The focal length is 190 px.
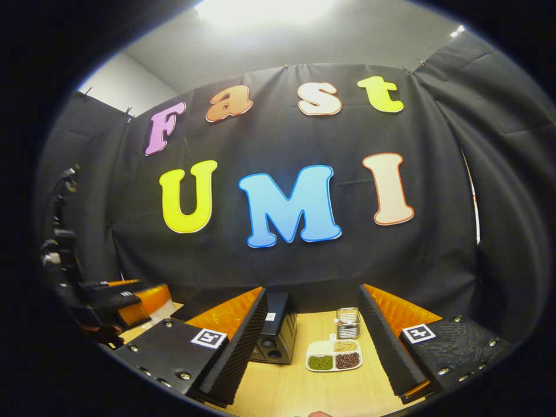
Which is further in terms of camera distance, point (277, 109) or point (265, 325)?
point (277, 109)

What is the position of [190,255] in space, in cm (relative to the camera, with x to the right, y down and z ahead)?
(-38.2, 22.3, 70.9)

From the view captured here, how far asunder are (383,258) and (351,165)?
39.8 cm

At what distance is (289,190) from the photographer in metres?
0.63

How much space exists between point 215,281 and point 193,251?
16.4 centimetres

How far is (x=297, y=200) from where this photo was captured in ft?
2.05

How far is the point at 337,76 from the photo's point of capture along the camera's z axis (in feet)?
1.99

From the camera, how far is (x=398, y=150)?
0.54 metres

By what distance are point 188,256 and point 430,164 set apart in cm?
106.3

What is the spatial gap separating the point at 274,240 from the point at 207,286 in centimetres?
40.1

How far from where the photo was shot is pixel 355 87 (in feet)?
1.91

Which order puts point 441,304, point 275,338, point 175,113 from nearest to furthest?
1. point 275,338
2. point 441,304
3. point 175,113

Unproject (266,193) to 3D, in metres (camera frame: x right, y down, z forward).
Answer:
(-0.041, -0.061, 0.648)

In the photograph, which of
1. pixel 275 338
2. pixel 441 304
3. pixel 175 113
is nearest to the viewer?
pixel 275 338

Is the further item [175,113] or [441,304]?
[175,113]

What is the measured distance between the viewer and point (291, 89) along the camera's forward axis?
0.64 metres

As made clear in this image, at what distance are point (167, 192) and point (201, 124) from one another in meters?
0.38

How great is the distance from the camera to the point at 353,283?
1.940ft

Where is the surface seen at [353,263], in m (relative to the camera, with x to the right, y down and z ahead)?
(0.263, 0.222, 0.589)

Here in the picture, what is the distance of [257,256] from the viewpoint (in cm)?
65.9

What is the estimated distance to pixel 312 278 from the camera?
24.45 inches

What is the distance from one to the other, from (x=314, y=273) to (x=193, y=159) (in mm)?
711

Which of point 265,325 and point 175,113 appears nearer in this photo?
point 265,325
